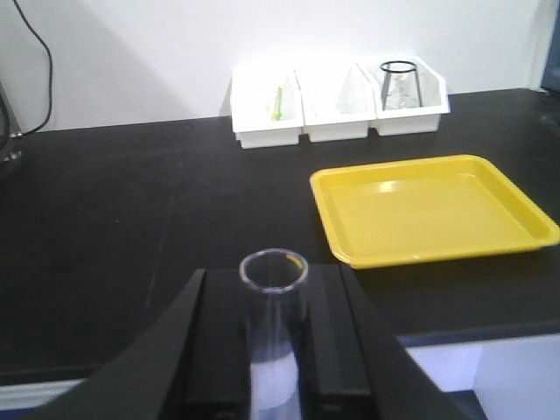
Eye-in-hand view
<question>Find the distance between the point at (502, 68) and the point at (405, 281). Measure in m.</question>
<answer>0.820</answer>
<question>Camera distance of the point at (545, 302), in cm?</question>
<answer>55.2</answer>
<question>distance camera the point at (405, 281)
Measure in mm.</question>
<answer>601</answer>
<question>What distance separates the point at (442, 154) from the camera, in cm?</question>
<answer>89.9</answer>
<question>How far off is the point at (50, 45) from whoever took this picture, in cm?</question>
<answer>103.9</answer>
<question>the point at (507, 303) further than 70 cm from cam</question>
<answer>no</answer>
